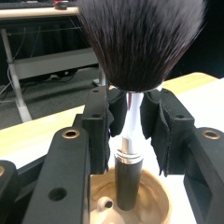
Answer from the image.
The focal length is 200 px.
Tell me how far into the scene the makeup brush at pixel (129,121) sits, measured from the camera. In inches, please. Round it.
approximately 4 inches
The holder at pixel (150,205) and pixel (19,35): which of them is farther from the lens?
pixel (19,35)
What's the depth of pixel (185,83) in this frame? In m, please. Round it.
approximately 0.56 metres
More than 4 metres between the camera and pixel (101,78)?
nope
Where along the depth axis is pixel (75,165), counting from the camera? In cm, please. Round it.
approximately 6 centimetres
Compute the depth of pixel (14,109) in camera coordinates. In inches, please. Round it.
approximately 66 inches
